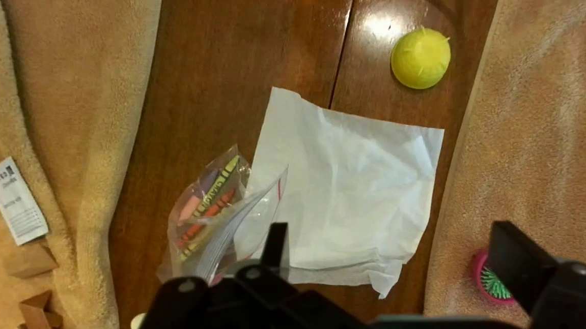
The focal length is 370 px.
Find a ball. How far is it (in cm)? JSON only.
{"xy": [421, 55], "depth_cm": 35.1}
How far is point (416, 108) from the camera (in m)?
0.388
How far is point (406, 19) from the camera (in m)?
0.381
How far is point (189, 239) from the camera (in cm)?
39.2
